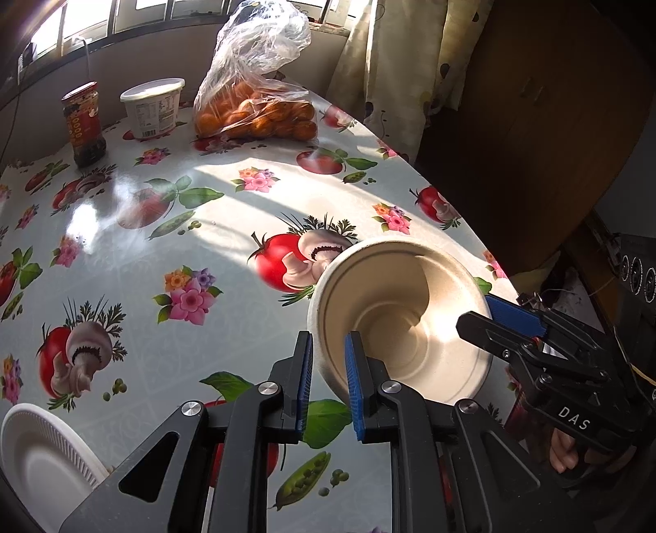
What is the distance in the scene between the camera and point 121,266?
177 millimetres

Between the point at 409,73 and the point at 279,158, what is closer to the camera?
the point at 279,158

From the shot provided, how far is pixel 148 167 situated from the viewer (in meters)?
0.259

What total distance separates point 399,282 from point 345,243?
0.288 ft

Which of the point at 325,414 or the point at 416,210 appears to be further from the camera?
the point at 416,210

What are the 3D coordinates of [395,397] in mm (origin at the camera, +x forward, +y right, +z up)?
(73, 23, -40)

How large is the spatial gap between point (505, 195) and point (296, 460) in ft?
3.255

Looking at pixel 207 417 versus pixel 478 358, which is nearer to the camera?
pixel 207 417

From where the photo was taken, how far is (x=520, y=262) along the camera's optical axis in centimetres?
76.8

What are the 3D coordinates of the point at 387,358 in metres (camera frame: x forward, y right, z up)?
(0.180, 0.046, -0.063)

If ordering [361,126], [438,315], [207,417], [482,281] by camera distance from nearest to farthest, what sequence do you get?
[207,417], [438,315], [482,281], [361,126]

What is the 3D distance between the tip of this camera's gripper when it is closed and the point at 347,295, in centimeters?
4.9

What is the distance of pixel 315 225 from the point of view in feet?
0.859

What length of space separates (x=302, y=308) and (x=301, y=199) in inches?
5.40

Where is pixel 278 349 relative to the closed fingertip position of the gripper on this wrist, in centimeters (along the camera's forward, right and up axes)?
(5.0, -3.6, -2.1)

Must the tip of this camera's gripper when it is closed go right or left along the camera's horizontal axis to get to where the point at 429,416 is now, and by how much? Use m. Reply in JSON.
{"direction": "right", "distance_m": 0.032}

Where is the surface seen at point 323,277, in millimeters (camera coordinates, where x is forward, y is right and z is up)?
(158, -2, -1)

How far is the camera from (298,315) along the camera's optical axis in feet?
0.659

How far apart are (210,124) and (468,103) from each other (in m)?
0.897

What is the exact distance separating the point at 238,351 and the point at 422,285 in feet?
0.490

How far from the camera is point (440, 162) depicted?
2.858 ft

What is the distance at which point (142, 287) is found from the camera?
174 mm

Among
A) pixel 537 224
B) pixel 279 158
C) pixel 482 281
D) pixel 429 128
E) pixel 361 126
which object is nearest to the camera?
pixel 482 281

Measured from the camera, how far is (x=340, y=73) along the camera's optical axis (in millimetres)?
552

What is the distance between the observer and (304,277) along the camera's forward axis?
0.731ft

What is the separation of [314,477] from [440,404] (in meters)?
0.120

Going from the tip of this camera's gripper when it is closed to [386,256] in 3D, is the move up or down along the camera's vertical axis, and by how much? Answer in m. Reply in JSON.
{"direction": "up", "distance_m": 0.049}
